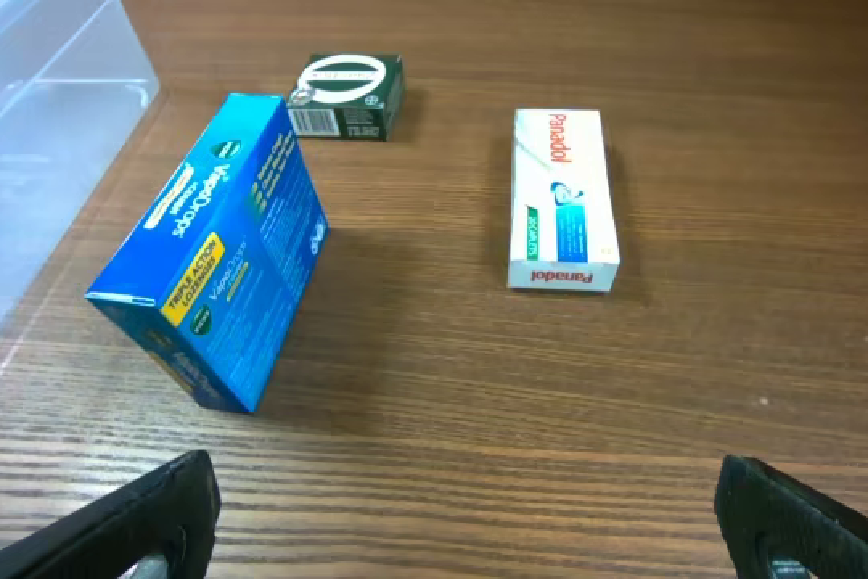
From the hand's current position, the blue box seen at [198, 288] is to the left.
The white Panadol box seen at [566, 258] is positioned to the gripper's right.
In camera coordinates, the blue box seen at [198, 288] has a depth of 6.9 in.
